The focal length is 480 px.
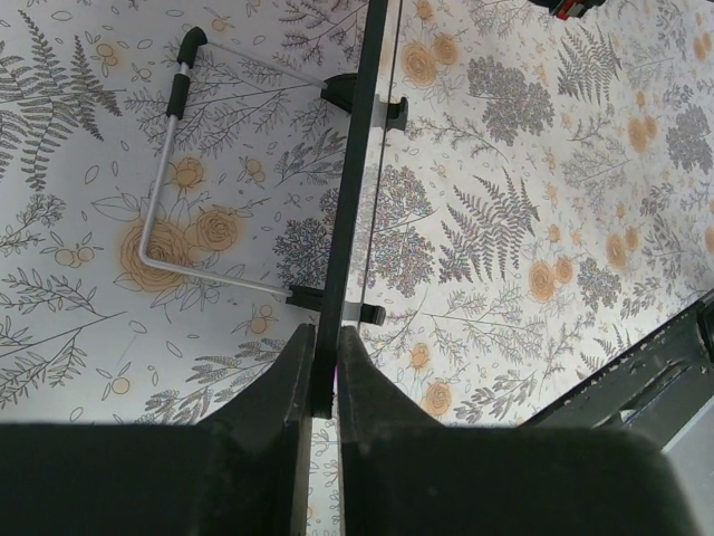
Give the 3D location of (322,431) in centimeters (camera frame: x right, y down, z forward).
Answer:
(-2.4, 11.3, 32.9)

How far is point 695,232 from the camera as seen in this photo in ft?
2.261

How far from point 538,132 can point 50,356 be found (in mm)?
476

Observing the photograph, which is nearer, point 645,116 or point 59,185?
point 59,185

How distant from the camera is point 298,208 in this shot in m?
0.337

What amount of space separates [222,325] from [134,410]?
0.070m

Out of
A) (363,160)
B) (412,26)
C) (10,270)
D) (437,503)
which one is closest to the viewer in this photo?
(437,503)

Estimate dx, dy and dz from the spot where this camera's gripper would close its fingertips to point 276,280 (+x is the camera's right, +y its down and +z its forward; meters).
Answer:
(-0.045, -0.012, 0.173)

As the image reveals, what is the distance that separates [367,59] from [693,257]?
711mm

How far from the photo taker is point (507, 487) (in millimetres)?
32

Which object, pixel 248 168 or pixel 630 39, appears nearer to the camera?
pixel 248 168

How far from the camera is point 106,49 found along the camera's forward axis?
0.276 m

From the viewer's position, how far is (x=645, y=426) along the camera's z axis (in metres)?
0.552

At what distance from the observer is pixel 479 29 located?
473 mm

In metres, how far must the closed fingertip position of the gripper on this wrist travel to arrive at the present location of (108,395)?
0.174

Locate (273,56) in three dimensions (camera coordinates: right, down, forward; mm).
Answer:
(-60, -151, 340)

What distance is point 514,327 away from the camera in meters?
0.452

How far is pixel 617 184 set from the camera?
585 millimetres

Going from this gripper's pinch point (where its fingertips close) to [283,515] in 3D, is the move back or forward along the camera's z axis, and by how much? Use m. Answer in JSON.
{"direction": "back", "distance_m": 0.090}

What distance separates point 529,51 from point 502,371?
0.334m

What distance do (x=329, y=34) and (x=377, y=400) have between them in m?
0.349

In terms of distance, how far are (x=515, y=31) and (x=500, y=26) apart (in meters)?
0.026

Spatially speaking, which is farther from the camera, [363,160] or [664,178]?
[664,178]

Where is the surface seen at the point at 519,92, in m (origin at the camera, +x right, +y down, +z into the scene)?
(0.164, -0.179, 0.497)

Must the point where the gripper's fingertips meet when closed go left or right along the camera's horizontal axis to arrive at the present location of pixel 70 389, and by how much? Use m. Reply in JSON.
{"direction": "left", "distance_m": 0.143}

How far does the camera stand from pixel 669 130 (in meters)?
0.680

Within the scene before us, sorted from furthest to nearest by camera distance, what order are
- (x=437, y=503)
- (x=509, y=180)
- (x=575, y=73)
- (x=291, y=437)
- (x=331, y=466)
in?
(x=575, y=73) → (x=509, y=180) → (x=331, y=466) → (x=291, y=437) → (x=437, y=503)
